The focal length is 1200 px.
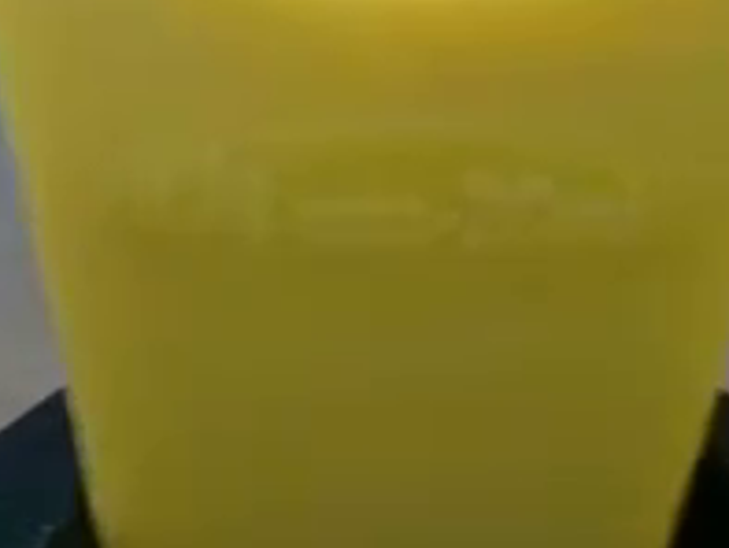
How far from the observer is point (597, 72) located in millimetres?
55

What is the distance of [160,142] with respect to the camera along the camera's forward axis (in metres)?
0.057

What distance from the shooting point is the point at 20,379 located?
149mm

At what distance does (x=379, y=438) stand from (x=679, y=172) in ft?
0.075

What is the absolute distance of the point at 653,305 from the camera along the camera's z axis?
0.065 meters

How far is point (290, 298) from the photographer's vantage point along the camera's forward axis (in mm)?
63

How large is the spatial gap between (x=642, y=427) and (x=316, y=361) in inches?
0.77

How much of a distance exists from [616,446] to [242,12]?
0.115 feet

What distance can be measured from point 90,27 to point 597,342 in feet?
0.103

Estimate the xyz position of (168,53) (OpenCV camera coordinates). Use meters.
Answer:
(-0.009, -0.010, 0.054)

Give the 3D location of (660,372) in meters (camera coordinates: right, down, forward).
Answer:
(0.016, 0.005, 0.068)

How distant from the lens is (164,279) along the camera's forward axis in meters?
0.062

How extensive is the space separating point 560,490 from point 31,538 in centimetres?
3.1

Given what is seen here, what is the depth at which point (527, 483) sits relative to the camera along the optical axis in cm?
7.3

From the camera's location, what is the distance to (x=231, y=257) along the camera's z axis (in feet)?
0.200

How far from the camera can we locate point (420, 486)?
0.072 m

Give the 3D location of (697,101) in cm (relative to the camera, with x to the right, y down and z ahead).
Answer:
(1.5, -0.8, 5.6)
